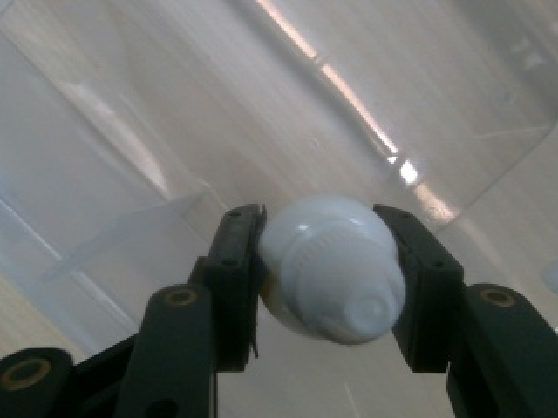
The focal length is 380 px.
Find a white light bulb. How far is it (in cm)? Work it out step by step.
Location: (330, 265)
Edges: (273, 279), (397, 261)
Apparent size = sqrt((397 - 273)^2 + (279 - 261)^2) = 125 px
Actual size ≈ 2.6 cm
Distance from the camera = focal length * actual size / apparent size = 380 * 2.6 / 125 = 7.9 cm
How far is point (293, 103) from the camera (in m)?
0.177
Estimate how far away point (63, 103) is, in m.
0.178
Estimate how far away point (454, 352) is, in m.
0.074
